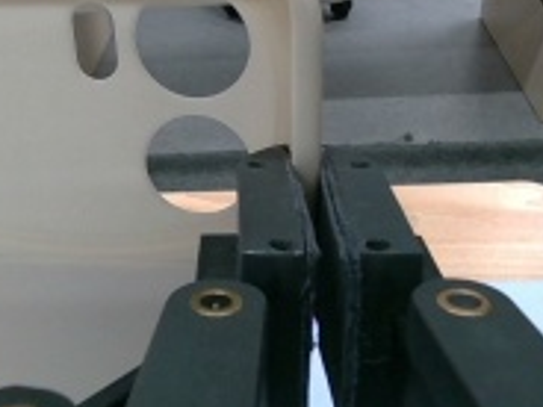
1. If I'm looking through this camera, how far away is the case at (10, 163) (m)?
0.096 m
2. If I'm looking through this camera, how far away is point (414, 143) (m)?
1.433 m
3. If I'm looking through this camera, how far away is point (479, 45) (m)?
1.752 m
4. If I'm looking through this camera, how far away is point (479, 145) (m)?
1.412 m
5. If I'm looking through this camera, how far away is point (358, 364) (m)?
0.073 m
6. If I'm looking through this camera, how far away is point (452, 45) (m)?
1.762 m
